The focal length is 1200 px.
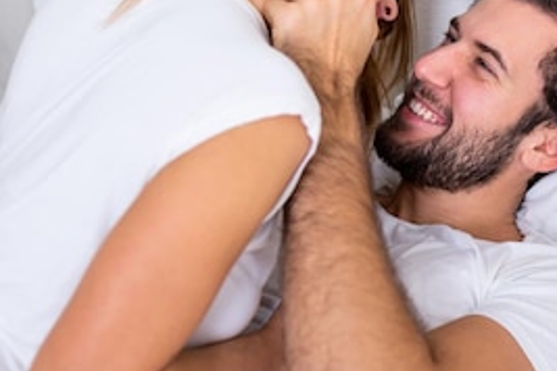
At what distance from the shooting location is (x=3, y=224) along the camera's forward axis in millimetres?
1166

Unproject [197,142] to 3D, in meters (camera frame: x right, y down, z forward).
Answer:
(-0.07, -0.04, 1.01)

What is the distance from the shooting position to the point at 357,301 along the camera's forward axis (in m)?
1.12

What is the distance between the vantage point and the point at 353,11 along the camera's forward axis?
50.1 inches

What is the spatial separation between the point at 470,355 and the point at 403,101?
415 mm

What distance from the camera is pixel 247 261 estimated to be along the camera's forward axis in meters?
1.20

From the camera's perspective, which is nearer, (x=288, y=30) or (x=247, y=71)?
(x=247, y=71)

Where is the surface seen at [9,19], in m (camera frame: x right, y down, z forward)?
(-0.46, -0.29, 2.11)

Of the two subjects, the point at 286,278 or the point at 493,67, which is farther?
the point at 493,67

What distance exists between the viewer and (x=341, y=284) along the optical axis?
44.4 inches

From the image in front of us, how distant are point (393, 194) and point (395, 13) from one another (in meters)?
0.27

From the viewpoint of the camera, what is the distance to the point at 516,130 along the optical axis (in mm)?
1428

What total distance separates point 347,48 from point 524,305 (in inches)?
13.0

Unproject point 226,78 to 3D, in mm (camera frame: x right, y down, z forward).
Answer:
(-44, -92, 1031)

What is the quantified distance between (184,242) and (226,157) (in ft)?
0.26

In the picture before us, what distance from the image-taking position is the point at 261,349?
1272mm

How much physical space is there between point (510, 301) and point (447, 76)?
304 millimetres

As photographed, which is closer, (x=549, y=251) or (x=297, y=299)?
(x=297, y=299)

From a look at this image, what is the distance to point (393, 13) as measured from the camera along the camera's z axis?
144cm

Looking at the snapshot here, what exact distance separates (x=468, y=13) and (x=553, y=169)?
222 millimetres

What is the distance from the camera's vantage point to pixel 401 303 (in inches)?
45.1
